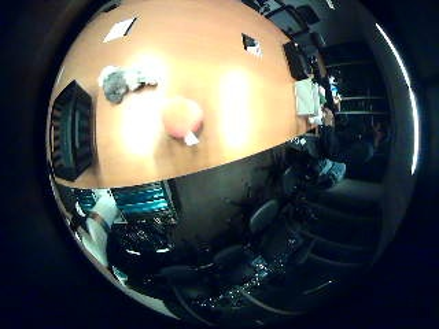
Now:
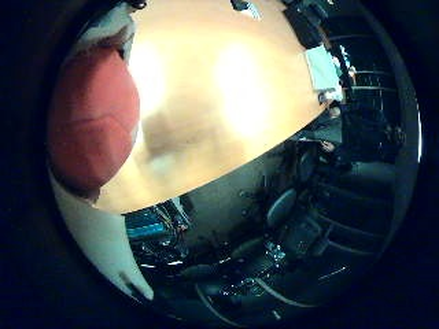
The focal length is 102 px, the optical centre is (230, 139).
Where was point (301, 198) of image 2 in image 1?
[283, 211]
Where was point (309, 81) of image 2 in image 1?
[294, 107]
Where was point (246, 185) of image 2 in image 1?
[232, 194]
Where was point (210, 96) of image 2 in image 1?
[220, 113]
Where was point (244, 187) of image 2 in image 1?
[230, 195]
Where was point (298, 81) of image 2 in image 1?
[282, 107]
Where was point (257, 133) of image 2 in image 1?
[245, 141]
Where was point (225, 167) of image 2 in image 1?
[223, 159]
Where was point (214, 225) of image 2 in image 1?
[199, 228]
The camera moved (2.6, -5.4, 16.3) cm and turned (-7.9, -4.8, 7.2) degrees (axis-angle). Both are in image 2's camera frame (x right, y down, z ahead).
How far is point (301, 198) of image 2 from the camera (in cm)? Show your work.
Match in image 1: (283, 211)
Lens distortion: too large to triangulate
Estimated depth: about 138.1 cm
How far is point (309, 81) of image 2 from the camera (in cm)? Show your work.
Match in image 1: (294, 107)
Lens distortion: too large to triangulate
Estimated depth: about 54.8 cm
